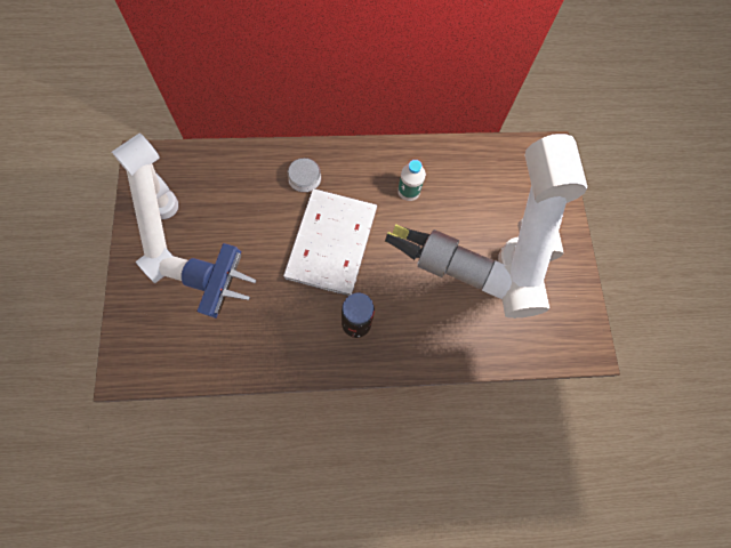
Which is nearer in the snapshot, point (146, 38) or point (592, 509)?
point (146, 38)

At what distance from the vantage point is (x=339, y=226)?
131.0 cm

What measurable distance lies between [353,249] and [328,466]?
0.874m

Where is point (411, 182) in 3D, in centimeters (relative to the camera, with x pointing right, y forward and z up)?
(11.3, 127.8, 22.4)

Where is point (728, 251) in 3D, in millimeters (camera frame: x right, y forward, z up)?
(1467, 2122, 90)

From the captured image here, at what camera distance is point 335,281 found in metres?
1.261

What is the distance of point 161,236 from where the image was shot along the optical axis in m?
1.010

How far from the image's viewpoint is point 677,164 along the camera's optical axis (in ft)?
7.375

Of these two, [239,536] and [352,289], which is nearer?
[352,289]

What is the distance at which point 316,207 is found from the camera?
1.324m

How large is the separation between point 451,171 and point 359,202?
0.885 feet

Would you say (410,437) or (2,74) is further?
(2,74)

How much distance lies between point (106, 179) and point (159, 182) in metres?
1.059

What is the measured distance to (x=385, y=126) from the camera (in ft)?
6.553

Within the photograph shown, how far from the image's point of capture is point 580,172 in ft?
2.791

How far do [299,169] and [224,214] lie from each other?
0.222 m

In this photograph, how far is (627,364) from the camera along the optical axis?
76.71 inches
